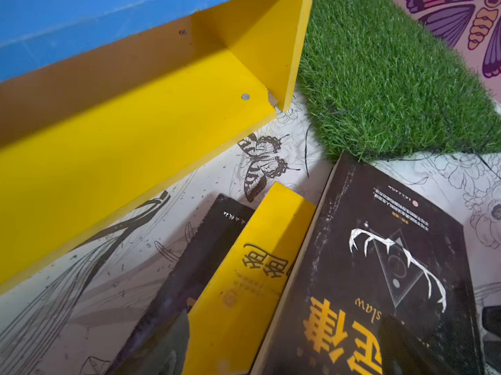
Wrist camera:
From the camera's view, to catch the yellow book at (230, 314) before it topples sideways into the black book at (381, 262), put the support on its right or left side?
1: right
2: left

1

If a line-scan sensor read this frame column by column starting from the right edge, which would it capture first, the yellow book at (230, 314) or the black book at (381, 262)?
1: the black book
2: the yellow book

1

